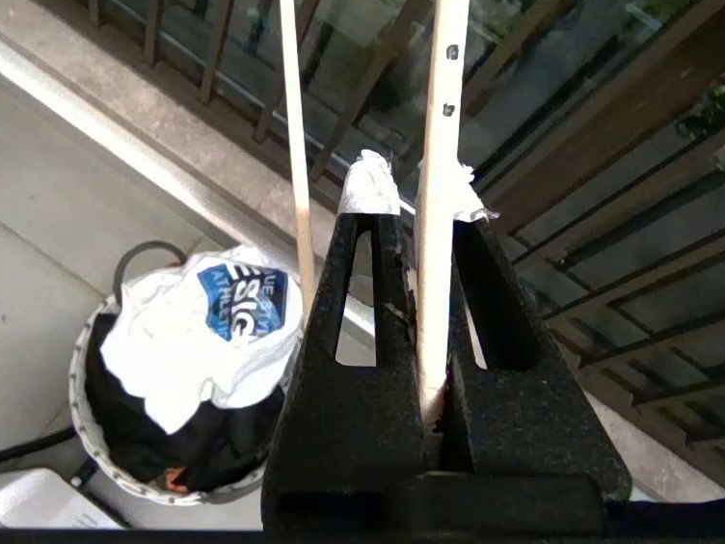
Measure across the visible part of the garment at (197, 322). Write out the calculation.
Physical span ≈ 22.9 cm
Endpoints: (176, 267), (231, 408)
Span in pixels = √((231 − 176)² + (408 − 267)²) = 151 px
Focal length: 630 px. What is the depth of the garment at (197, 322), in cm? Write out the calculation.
Distance from the camera = focal length × physical span ÷ span in pixels = 630 × 22.9 ÷ 151 = 95.5 cm
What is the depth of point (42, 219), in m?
1.347
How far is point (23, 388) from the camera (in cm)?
120.6
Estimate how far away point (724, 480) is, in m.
1.234
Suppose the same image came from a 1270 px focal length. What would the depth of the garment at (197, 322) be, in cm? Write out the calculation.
Distance from the camera = focal length × physical span ÷ span in pixels = 1270 × 22.9 ÷ 151 = 192.6 cm
